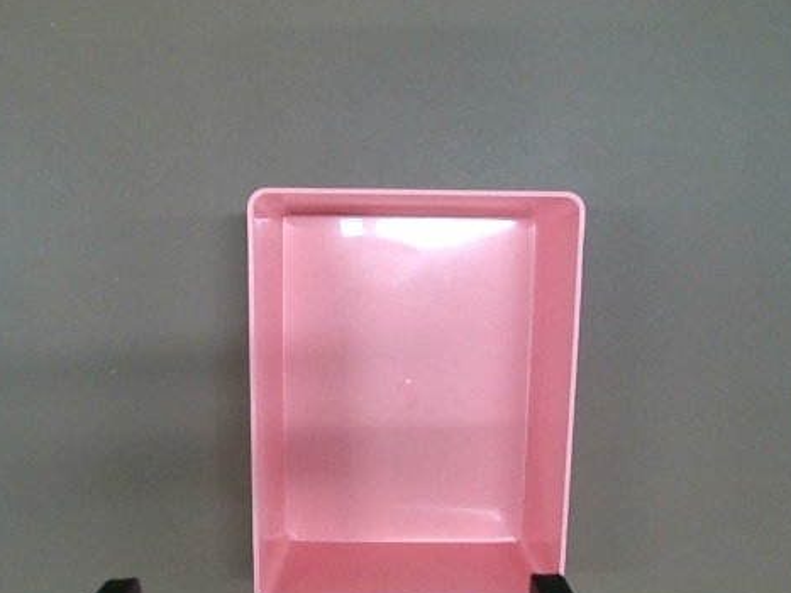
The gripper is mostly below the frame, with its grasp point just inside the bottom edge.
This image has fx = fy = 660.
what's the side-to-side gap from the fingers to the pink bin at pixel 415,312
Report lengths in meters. Right: 0.05 m
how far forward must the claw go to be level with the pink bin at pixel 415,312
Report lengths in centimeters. 41 cm
